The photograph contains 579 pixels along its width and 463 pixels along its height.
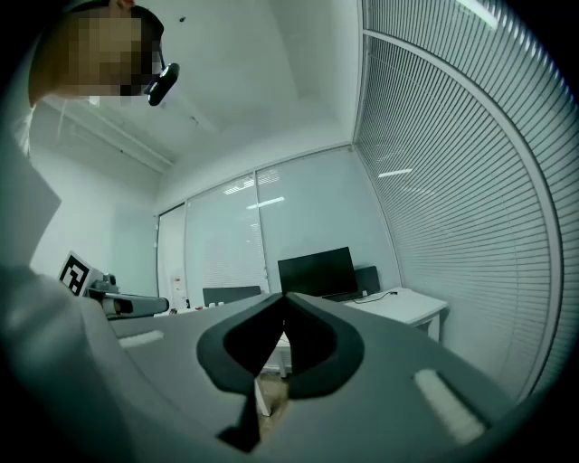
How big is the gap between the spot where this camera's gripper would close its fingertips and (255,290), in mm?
1477

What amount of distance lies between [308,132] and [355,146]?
2.259 ft

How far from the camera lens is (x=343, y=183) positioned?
1.43m

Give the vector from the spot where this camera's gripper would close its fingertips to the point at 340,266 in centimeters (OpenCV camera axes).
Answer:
(45.0, 26.4, 99.5)

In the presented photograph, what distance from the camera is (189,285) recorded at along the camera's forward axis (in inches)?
66.32

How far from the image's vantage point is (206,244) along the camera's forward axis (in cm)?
173.7

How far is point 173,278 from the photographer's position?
1.85m

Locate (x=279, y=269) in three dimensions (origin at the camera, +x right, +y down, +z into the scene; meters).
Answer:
(-0.090, 0.380, 1.266)

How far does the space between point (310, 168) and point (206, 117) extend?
2105 millimetres

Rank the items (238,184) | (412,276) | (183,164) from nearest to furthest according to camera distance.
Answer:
1. (412,276)
2. (238,184)
3. (183,164)

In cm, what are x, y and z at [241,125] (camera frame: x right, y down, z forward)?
(-85.0, -186.4, 203.2)

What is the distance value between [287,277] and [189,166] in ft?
8.97

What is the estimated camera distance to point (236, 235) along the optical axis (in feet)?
5.38

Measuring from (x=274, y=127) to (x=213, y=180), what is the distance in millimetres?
1273

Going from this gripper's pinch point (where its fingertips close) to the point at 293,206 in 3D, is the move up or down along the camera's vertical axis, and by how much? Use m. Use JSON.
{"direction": "up", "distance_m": 0.308}

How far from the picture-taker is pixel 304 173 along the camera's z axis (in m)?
1.58

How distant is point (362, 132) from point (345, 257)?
1.32 metres

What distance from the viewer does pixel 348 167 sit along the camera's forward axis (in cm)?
145.2

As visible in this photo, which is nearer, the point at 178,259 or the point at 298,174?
the point at 298,174

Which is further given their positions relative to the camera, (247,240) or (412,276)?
(247,240)

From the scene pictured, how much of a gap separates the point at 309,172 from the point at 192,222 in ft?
6.24

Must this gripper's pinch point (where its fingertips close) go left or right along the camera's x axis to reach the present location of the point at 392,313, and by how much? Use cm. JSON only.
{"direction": "right", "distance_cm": 64.3}

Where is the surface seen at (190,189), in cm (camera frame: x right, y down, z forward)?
(-173.2, -70.2, 206.5)

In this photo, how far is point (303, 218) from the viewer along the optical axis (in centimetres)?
147.1

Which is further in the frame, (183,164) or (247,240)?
(183,164)

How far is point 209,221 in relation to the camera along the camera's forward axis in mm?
1809

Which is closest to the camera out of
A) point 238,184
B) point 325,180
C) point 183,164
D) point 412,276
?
point 412,276
